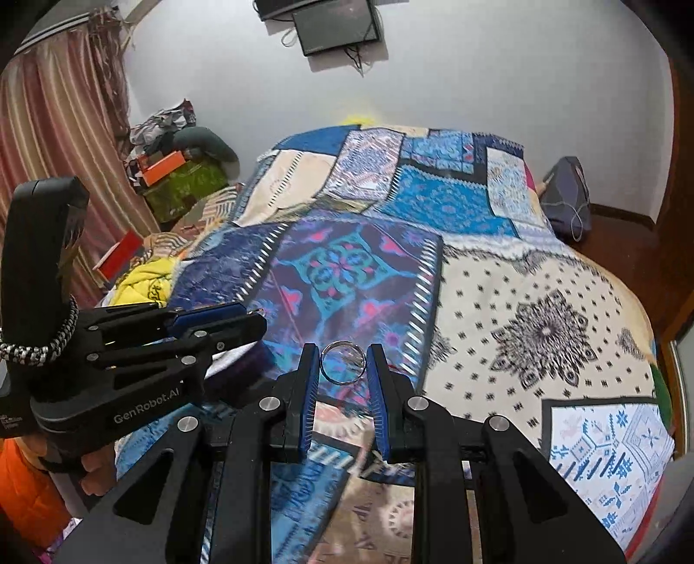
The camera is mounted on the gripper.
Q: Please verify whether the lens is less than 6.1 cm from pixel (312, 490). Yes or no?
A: no
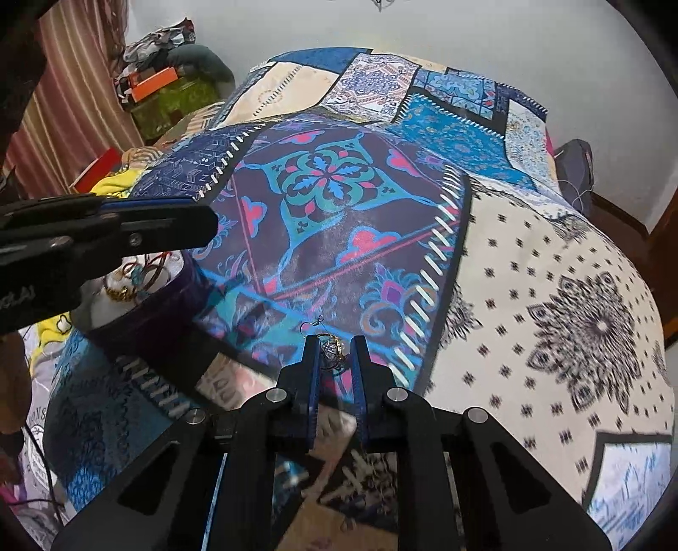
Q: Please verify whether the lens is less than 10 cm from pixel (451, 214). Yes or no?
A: no
